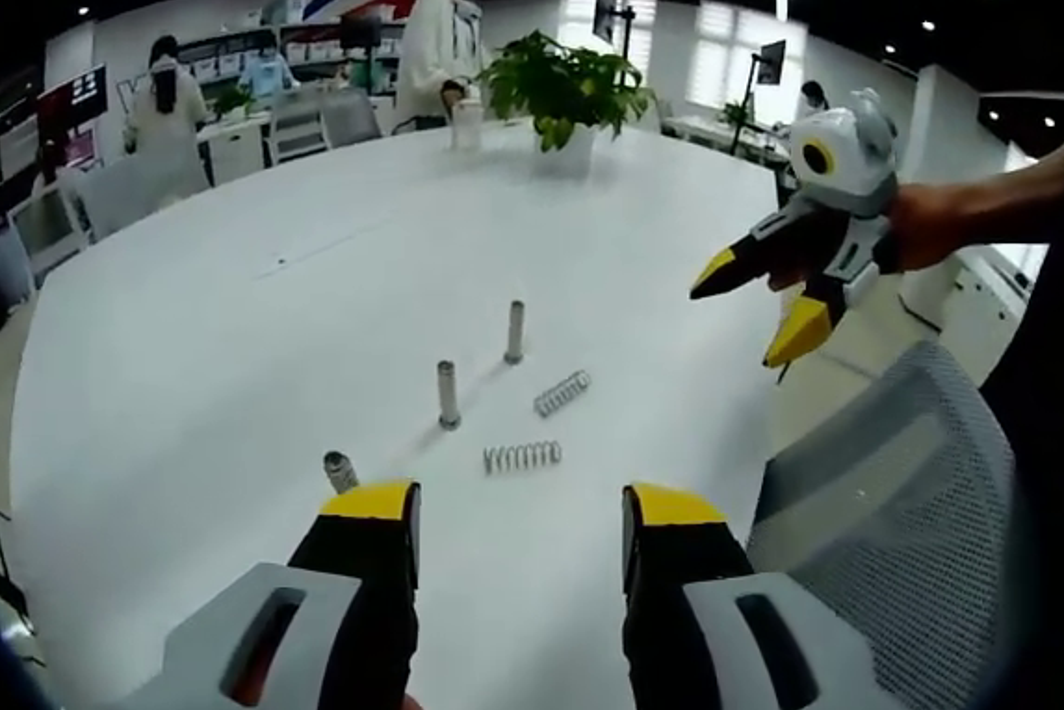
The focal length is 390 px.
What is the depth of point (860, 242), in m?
0.18
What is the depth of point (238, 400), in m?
0.26
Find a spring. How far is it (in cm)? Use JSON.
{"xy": [532, 456], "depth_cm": 26.2}
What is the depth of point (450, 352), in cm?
34.4
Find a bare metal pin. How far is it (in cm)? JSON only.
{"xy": [450, 419], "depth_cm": 27.1}
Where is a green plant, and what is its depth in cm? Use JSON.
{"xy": [548, 80], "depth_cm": 72.5}
